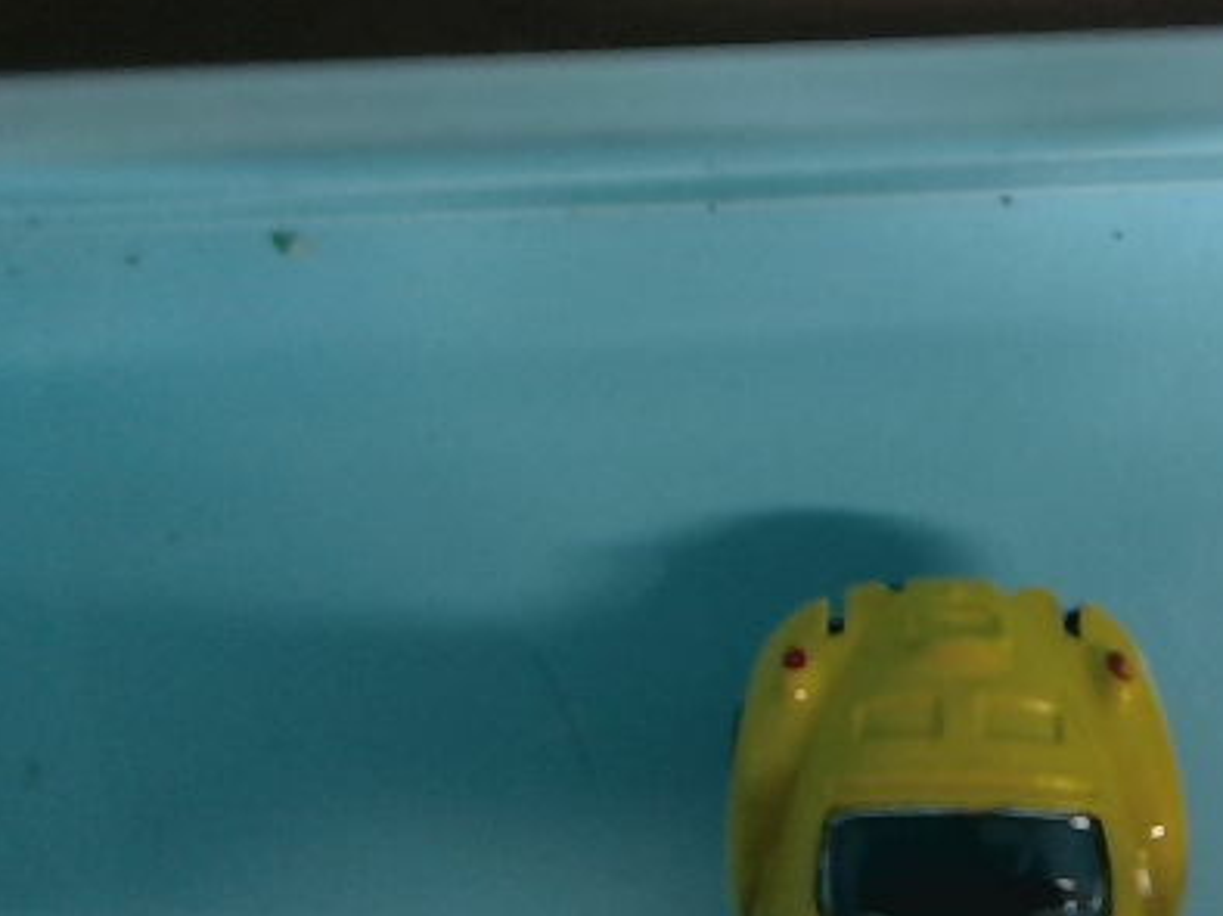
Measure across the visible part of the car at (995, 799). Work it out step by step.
Actual span ≈ 4.3 cm
Opposite edges: (731, 799), (1181, 799)
Apparent span = 1181 - 731 = 450 px
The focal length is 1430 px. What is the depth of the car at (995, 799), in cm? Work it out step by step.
Distance from the camera = focal length × actual span / apparent span = 1430 × 4.3 / 450 = 13.7 cm
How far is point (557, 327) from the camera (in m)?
0.17
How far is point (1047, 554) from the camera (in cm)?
17.6
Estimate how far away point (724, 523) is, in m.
0.18
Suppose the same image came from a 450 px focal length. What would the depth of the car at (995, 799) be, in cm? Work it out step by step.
Distance from the camera = focal length × actual span / apparent span = 450 × 4.3 / 450 = 4.3 cm
